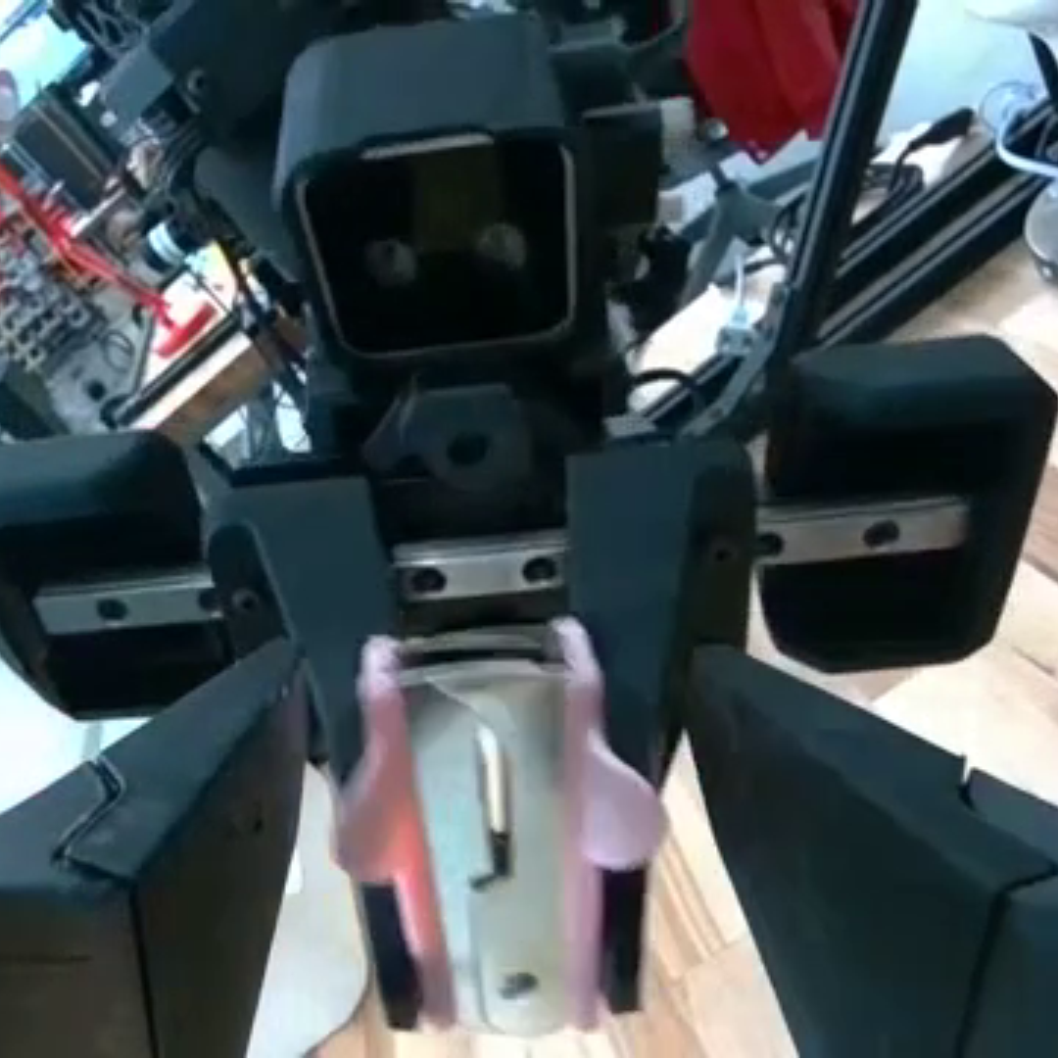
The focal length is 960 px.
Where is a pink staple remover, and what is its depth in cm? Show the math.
Pixel: (498, 806)
Edge pixels: (339, 827), (662, 827)
Span in pixels = 662 - 339 = 323 px
Actual span ≈ 3.1 cm
Distance = focal length · actual span / span in pixels = 960 · 3.1 / 323 = 9.2 cm
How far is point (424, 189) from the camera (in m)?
0.146
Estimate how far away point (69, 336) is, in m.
4.775
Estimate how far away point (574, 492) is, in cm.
14.4
